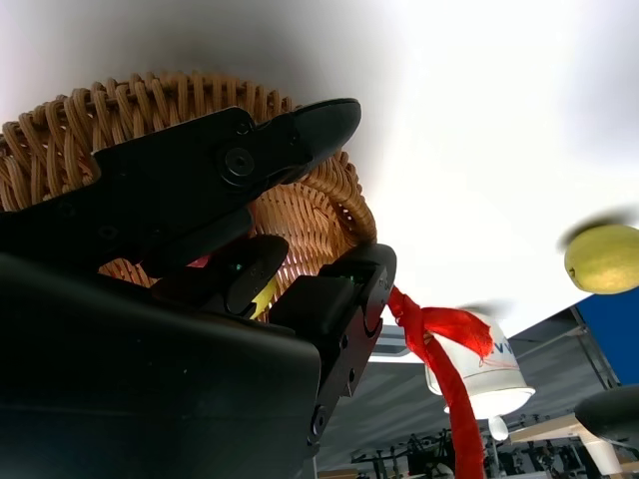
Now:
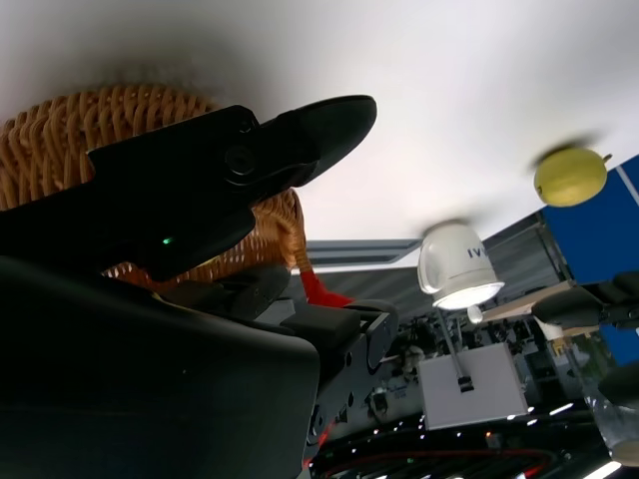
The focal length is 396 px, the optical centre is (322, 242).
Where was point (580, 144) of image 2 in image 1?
[618, 221]
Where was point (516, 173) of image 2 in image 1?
[544, 255]
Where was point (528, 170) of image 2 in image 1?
[558, 249]
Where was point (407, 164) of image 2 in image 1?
[410, 231]
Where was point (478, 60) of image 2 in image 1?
[483, 101]
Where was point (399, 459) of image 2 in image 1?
out of view
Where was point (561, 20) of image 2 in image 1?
[580, 57]
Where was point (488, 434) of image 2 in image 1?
out of view
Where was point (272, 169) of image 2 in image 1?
on the gripper
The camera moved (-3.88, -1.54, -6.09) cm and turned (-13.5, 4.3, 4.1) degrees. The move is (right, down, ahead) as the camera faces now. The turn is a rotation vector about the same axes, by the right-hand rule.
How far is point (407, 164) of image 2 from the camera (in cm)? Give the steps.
In image 1: (410, 231)
Lens distortion: small
Without the rotation = (410, 231) rotated by (13.5, -4.3, -4.1) degrees = (377, 131)
Parallax in y = 131 - 164 = -33 px
Pixels from centre = 131 - 242 = -111 px
Depth = (focal length * move down - pixels from centre * move ahead) / parallax = (396 * (-1.54) - (-111) * (-6.09)) / (-33) = (-609.84 - 675.99) / (-33) = -1285.83 / (-33) = 39.0 cm
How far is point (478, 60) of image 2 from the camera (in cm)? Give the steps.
In image 1: (483, 101)
Lens distortion: small
Without the rotation = (483, 101) rotated by (13.5, -4.3, -4.1) degrees = (452, -22)
Parallax in y = -22 - 60 = -82 px
Pixels from centre = -22 - 242 = -264 px
Depth = (focal length * move down - pixels from centre * move ahead) / parallax = (396 * (-1.54) - (-264) * (-6.09)) / (-82) = (-609.84 - 1607.76) / (-82) = -2217.6 / (-82) = 27.0 cm
